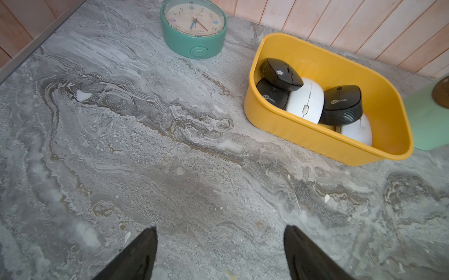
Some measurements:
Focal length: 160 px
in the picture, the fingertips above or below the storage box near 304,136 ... Below
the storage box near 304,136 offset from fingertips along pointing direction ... 144 mm
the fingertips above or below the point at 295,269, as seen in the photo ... Above
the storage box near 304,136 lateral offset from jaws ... Right 120 mm
